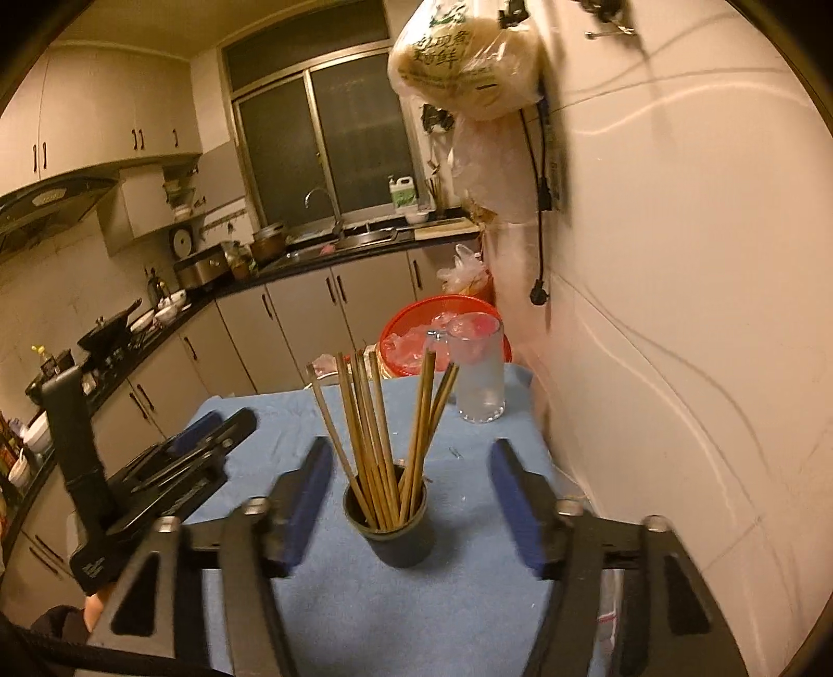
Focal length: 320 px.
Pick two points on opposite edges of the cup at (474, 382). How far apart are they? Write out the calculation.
True span ≈ 16.5 cm
Opposite edges: (473, 312), (476, 422)
Span in the image = √((476 − 473)² + (422 − 312)²) = 110 px
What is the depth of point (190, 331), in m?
1.286
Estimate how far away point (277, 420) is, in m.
0.557
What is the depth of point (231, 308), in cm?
152.3
